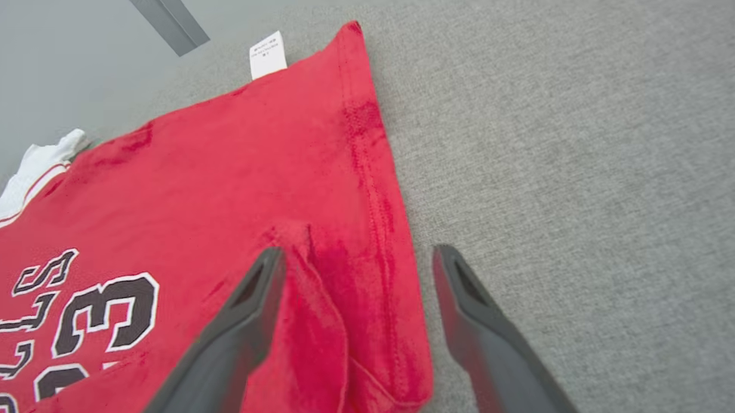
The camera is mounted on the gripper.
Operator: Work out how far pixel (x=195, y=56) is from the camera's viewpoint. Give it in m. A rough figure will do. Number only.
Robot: 0.38
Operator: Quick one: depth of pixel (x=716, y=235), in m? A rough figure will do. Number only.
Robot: 0.12
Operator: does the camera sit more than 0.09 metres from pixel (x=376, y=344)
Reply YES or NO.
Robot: YES
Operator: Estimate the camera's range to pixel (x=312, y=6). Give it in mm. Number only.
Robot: 328
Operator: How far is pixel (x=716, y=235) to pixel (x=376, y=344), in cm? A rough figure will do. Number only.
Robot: 12
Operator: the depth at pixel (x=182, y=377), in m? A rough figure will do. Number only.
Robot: 0.06
